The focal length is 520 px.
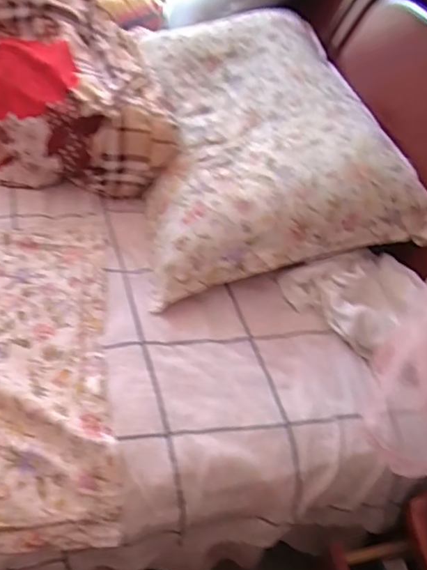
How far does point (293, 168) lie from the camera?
2.754ft

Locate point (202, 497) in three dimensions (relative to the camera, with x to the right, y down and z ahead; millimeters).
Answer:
(-14, 269, 646)

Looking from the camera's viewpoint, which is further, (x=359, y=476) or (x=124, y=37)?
(x=124, y=37)

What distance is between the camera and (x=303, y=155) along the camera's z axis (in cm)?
86.1

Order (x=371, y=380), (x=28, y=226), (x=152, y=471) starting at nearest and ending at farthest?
(x=152, y=471), (x=371, y=380), (x=28, y=226)

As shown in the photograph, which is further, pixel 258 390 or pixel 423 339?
pixel 258 390

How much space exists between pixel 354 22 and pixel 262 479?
0.901m

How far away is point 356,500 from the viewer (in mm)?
677

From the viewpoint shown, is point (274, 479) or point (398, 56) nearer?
point (274, 479)

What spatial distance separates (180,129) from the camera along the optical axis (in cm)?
92.8

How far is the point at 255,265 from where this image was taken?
30.76 inches

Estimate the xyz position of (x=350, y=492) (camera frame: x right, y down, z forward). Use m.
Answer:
(0.181, 0.273, 0.673)

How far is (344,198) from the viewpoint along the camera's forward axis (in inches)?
31.48

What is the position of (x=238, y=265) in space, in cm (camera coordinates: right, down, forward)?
(3.8, -2.8, 77.6)

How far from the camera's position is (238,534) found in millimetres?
687

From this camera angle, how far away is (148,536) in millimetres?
647

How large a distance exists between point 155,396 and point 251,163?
1.380 ft

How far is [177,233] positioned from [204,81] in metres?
0.403

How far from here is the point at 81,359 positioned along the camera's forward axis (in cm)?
71.3

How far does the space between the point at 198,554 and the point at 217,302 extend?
366 millimetres

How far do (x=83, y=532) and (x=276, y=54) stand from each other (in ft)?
2.969

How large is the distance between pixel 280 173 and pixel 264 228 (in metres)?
0.115

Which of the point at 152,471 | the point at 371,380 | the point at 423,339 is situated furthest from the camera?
the point at 371,380
